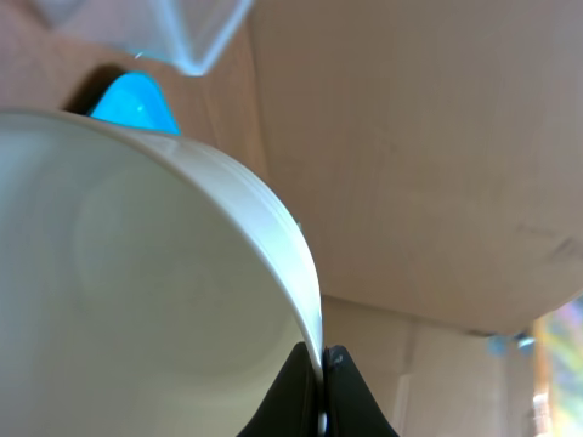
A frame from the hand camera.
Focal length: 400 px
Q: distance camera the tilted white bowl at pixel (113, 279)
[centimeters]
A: 15.3cm
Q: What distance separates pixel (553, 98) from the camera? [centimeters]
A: 52.7cm
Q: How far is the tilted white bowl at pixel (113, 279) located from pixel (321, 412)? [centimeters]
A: 10.9cm
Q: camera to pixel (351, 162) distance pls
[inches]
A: 29.9in
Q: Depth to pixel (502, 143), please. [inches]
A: 24.3in
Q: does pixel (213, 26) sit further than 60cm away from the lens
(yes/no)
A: no
